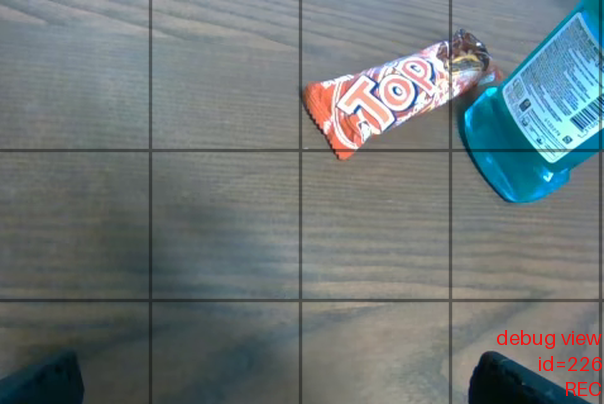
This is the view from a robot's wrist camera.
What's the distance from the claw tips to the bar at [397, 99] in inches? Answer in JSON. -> {"value_in": 8.6}
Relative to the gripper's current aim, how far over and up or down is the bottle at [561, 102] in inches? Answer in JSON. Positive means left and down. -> {"left_in": -6.2, "down_in": -1.4}
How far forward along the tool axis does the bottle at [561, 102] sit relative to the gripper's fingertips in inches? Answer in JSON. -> {"value_in": 6.3}
